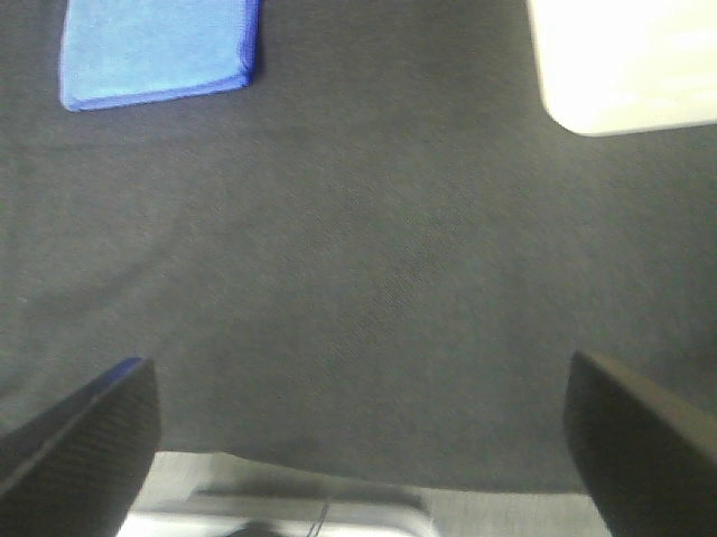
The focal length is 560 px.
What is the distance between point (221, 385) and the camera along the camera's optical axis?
422 mm

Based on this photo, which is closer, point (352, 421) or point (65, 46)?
point (352, 421)

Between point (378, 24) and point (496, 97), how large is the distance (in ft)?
0.381

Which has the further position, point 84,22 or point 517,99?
point 84,22

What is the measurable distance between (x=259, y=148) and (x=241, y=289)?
0.115 metres

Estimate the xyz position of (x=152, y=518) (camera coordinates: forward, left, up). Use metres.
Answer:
(0.414, 0.150, -0.197)

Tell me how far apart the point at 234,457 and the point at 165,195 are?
0.215m

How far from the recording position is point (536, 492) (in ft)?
1.181

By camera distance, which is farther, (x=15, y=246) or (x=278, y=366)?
(x=15, y=246)

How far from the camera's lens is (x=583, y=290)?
0.375m

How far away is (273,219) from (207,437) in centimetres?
17.0

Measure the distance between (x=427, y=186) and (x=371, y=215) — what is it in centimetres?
4.7

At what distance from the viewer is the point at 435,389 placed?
15.17 inches

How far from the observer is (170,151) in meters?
0.471

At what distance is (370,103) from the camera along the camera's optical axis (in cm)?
43.8

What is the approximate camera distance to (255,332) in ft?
1.388

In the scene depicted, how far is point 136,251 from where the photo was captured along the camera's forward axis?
0.460 meters

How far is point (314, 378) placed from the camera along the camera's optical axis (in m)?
0.406

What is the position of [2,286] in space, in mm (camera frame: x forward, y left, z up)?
(483, 304, -32)

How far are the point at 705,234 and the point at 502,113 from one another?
0.156 m

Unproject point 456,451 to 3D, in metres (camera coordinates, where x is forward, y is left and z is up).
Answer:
(0.375, -0.065, -0.135)
